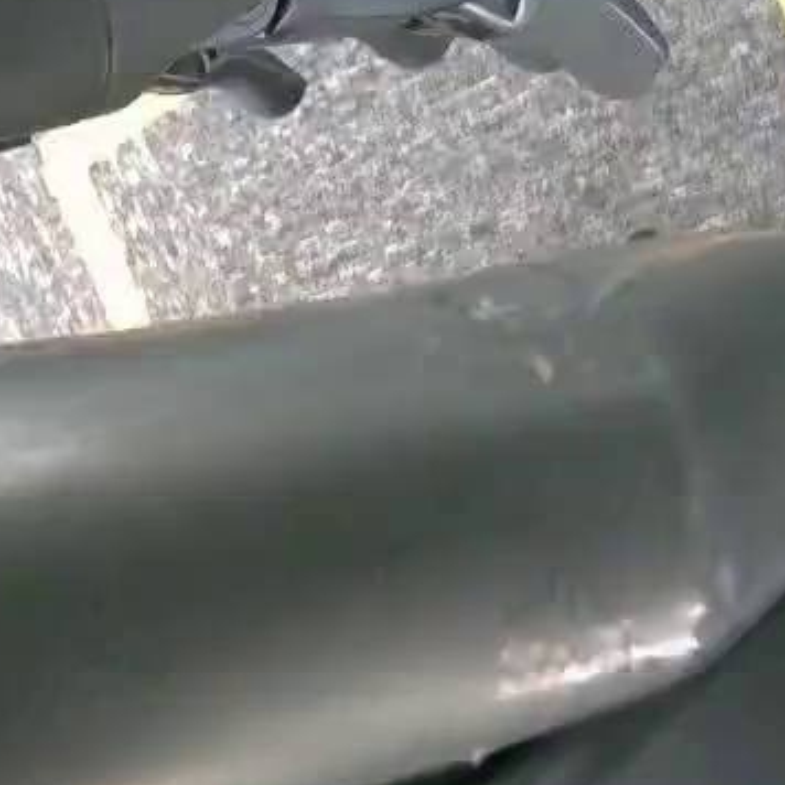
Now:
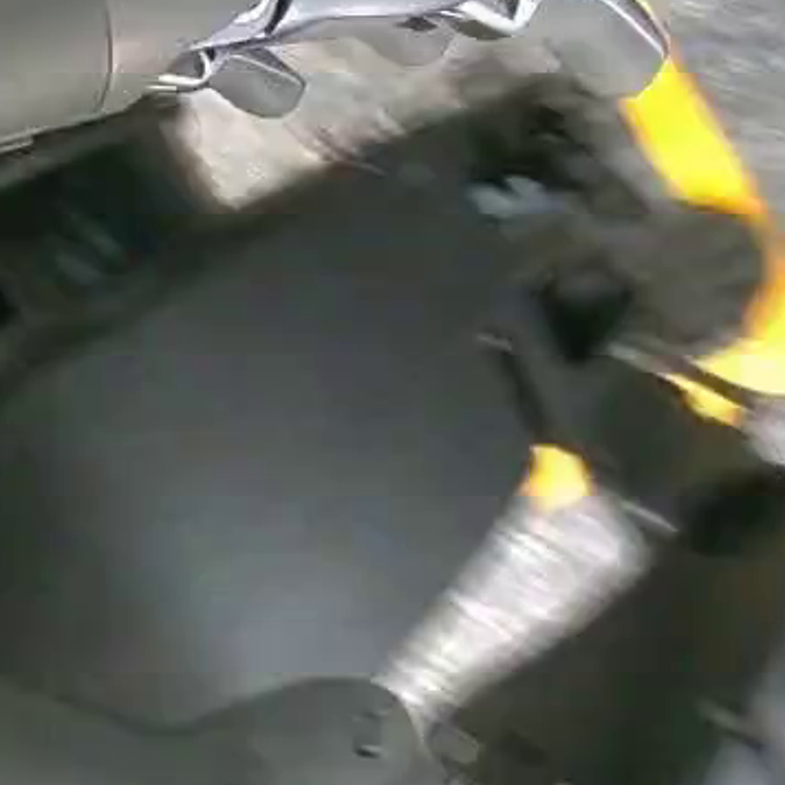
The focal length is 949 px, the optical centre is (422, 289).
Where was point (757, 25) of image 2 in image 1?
out of view
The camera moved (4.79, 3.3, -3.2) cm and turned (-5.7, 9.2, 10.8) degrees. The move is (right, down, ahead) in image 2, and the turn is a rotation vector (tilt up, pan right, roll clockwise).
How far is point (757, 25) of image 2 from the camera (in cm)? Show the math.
Match in image 1: out of view, so can't triangulate
Depth by eye ≈ 49.2 cm
